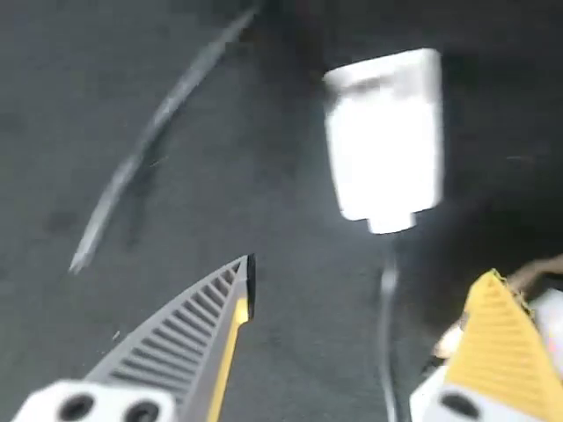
Q: I'd like the distance from the camera to the white block @ (383, 141). In cm, please. Format: JSON
A: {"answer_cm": 14.1}
Q: The spot at (397, 399) and the spot at (506, 125): which one is nearer to the camera? Format: JSON
A: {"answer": "spot at (506, 125)"}
Q: how far away is the spot at (170, 137) from the camera in this shot
In cm, please. Format: JSON
A: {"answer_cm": 15.8}
Q: Along the viewing direction, how far away is the spot at (156, 145)? In cm, please. Format: JSON
A: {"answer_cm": 16.0}
